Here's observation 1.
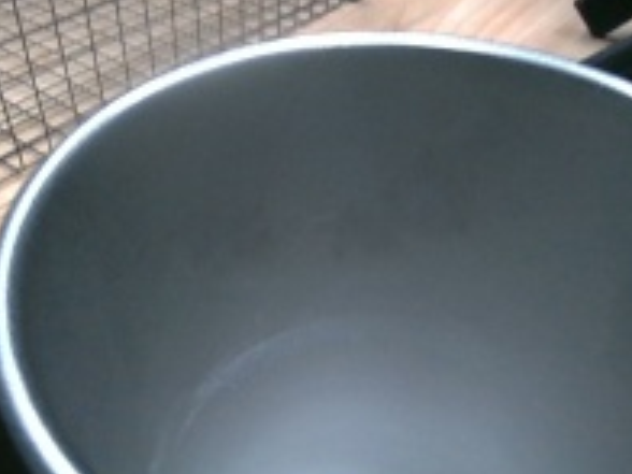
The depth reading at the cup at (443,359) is 12.9 centimetres.
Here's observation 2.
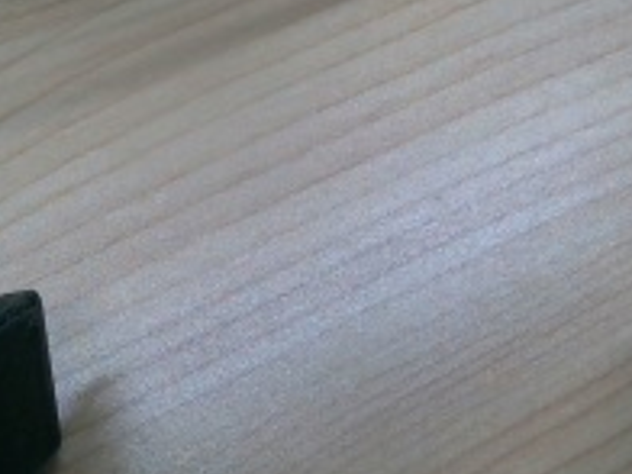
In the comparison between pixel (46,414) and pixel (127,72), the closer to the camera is pixel (46,414).
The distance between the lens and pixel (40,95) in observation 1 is 29.9 centimetres.
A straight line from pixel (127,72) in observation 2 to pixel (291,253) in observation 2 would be 4.9 centimetres long.
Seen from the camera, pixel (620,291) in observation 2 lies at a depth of 10.8 centimetres.
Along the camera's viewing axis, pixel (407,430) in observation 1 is 14.0 centimetres out.
